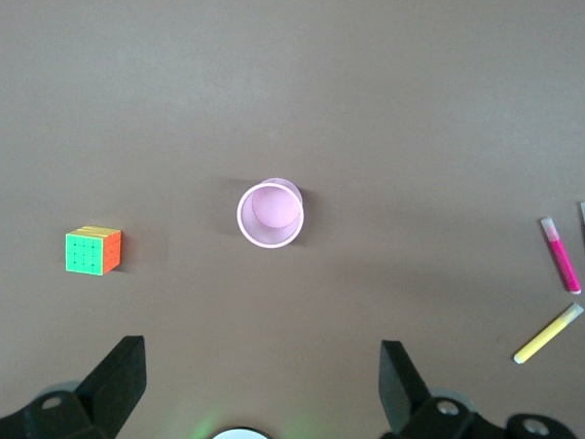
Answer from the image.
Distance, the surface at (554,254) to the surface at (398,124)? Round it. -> 12in
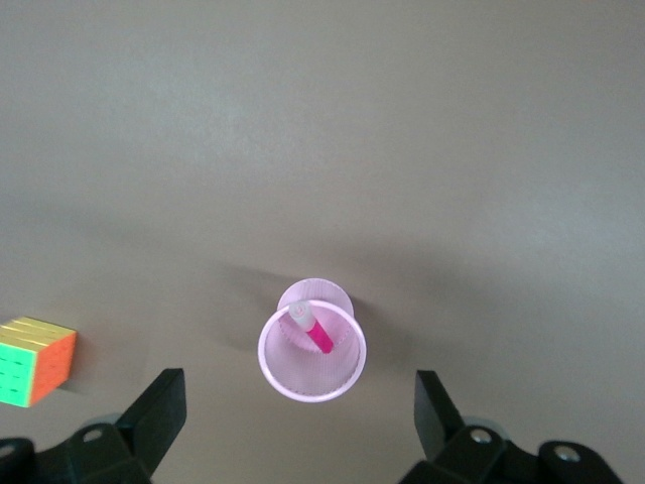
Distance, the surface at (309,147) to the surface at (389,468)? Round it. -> 15in
